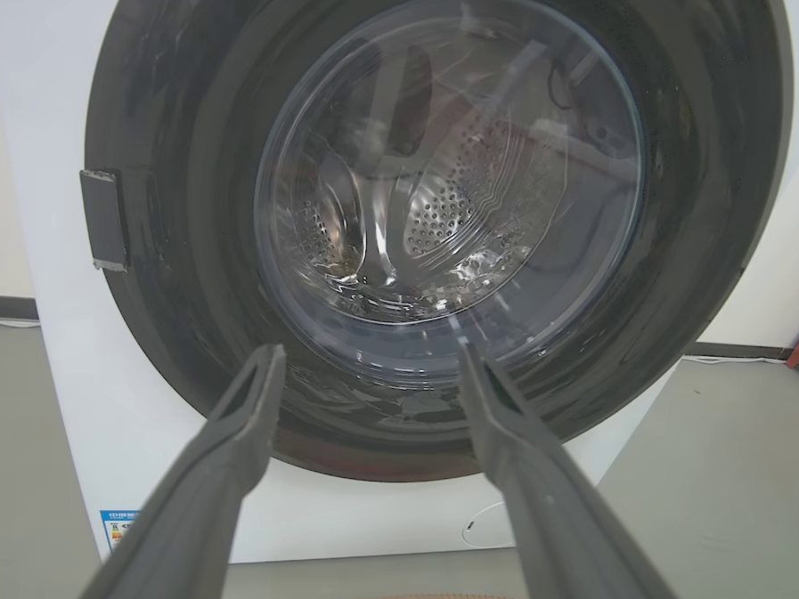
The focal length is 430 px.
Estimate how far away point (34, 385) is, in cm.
73.1
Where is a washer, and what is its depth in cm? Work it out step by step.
Position in the image: (400, 169)
Endpoints: (32, 273), (739, 273)
Size in pixels = 739 - 32 = 707 px
Physical size: about 53.9 cm
Distance from the camera = focal length * physical size / size in pixels = 430 * 53.9 / 707 = 32.8 cm
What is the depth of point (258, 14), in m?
0.225
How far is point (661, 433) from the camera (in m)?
0.833
